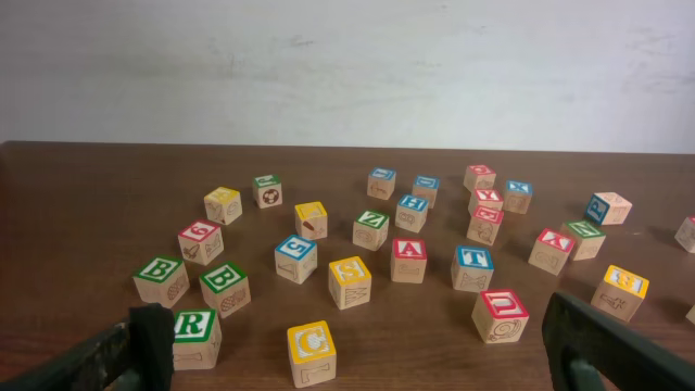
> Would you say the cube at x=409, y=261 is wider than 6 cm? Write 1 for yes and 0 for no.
0
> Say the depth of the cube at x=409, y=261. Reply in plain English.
The cube at x=409, y=261 lies at roughly 330 mm from the camera.
